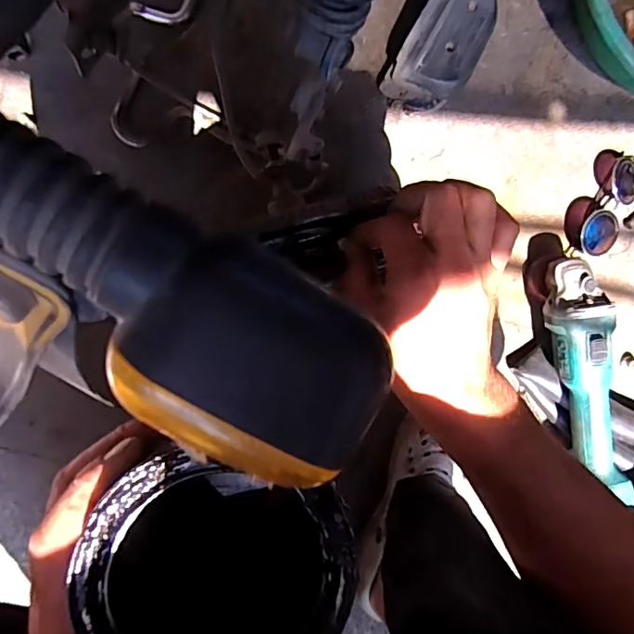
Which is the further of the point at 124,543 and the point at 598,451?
the point at 598,451

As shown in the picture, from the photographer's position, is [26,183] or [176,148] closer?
[26,183]

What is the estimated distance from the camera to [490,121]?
62.7 centimetres

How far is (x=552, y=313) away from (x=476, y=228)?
0.34 meters

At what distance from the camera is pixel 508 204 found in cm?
63.2

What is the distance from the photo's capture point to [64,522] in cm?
22.3

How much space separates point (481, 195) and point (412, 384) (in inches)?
4.81

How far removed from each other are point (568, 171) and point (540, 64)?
0.14m

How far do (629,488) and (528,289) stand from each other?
25.8 centimetres

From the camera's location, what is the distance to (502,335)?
0.65 meters

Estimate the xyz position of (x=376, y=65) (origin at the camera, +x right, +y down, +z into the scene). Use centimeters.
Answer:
(7.5, -31.0, 61.4)

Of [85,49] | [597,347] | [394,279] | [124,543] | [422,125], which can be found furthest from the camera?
[422,125]

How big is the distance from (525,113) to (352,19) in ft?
1.46

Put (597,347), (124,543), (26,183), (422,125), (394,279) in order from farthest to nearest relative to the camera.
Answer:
(422,125) > (597,347) > (394,279) > (124,543) > (26,183)

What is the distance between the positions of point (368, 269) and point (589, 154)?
18.69 inches

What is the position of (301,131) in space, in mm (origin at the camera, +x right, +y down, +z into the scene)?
(-11, -151, 412)

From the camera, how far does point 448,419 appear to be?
31.2cm

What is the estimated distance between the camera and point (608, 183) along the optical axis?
24.70 inches

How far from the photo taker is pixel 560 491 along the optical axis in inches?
12.51

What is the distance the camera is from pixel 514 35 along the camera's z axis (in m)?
0.62

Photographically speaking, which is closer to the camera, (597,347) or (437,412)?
(437,412)

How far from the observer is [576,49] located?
626 mm

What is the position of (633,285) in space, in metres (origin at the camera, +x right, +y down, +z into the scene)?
(0.427, -0.043, 0.660)
